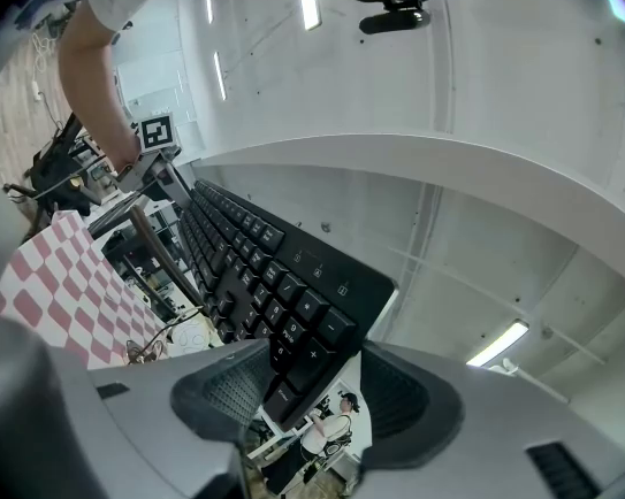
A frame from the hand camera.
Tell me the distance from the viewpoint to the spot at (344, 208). approximately 3.21 meters
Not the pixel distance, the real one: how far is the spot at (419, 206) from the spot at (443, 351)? approximately 3.24 meters
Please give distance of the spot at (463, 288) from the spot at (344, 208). approximately 2.41 meters
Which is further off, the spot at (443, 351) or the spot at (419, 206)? the spot at (443, 351)
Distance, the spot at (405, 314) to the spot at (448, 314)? approximately 0.98 meters
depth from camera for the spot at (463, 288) approximately 2.13 meters
